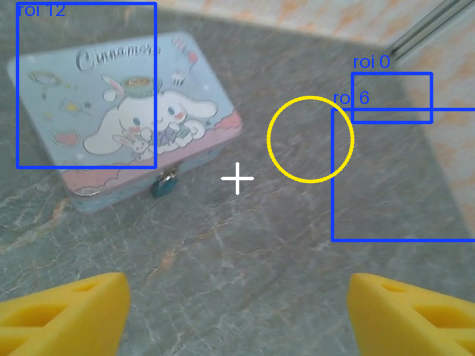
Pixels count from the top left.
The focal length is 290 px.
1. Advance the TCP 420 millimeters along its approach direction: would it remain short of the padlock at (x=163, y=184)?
no
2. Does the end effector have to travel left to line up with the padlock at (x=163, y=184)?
yes
